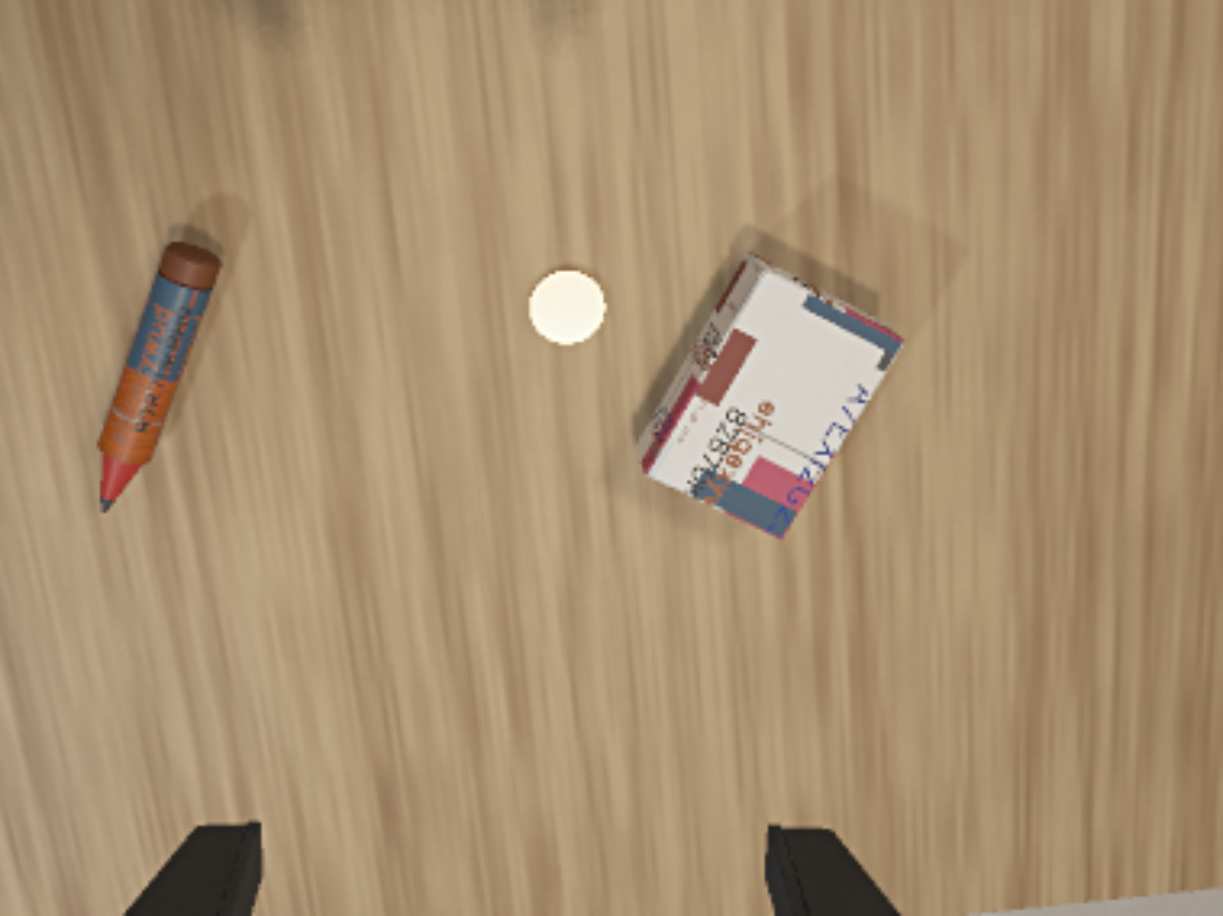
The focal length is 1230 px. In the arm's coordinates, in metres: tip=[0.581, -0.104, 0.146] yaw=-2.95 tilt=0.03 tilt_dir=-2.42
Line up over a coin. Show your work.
Coin: pixel (566, 304)
Going straight down, the gripper lands at: (496, 339)
Gap right in the picture ≈ 0.021 m
Gap up in the picture ≈ 0.011 m
Picture right, in the arm's axes = (cos(yaw), sin(yaw)) = (cos(-2.95), sin(-2.95)) = (-0.982, -0.190)
Picture up, in the arm's axes = (-sin(yaw), cos(yaw)) = (0.190, -0.982)
Move = gap right × picture right + gap up × picture up = 0.021 × (-0.982, -0.190) + 0.011 × (0.190, -0.982) = (-0.019, -0.015) m
Goal = tip + move = (0.581, -0.104) + (-0.019, -0.015) = (0.562, -0.119) m
Distance to move = √((-0.019)² + (-0.015)²) = 0.024 m
Already lined up (within 0.02 m)? 0.024 ≥ 0.02, so no
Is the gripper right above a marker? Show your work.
Marker: pixel (156, 366)
Going straight down, the gripper lands at: (496, 339)
Gap right in the picture ≈ -0.096 m
Gap up in the picture ≈ -0.003 m
Picture right, in the arm's axes = (cos(yaw), sin(yaw)) = (cos(-2.95), sin(-2.95)) = (-0.982, -0.190)
Picture up, in the arm's axes = (-sin(yaw), cos(yaw)) = (0.190, -0.982)
Move = gap right × picture right + gap up × picture up = -0.096 × (-0.982, -0.190) + (-0.003) × (0.190, -0.982) = (0.094, 0.021) m
Goal = tip + move = (0.581, -0.104) + (0.094, 0.021) = (0.675, -0.083) m
Distance to move = √(0.094² + 0.021²) = 0.096 m
Lined up (within 0.02 m)? 0.096 ≥ 0.02, so no
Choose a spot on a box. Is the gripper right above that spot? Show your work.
Box: pixel (766, 398)
Going straight down, the gripper lands at: (496, 339)
Gap right in the picture ≈ 0.075 m
Gap up in the picture ≈ -0.011 m
Picture right, in the arm's axes = (cos(yaw), sin(yaw)) = (cos(-2.95), sin(-2.95)) = (-0.982, -0.190)
Picture up, in the arm's axes = (-sin(yaw), cos(yaw)) = (0.190, -0.982)
Move = gap right × picture right + gap up × picture up = 0.075 × (-0.982, -0.190) + (-0.011) × (0.190, -0.982) = (-0.076, -0.003) m
Goal = tip + move = (0.581, -0.104) + (-0.076, -0.003) = (0.505, -0.107) m
Distance to move = √((-0.076)² + (-0.003)²) = 0.076 m
Lined up (within 0.02 m)? 0.076 ≥ 0.02, so no
